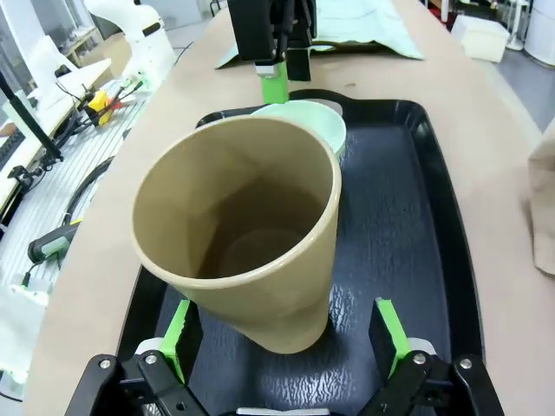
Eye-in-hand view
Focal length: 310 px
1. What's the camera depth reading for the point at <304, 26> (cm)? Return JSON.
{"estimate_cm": 26.9}
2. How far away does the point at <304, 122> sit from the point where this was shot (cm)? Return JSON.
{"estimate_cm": 31.1}
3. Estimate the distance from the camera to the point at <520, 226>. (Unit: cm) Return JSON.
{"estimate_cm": 25.1}
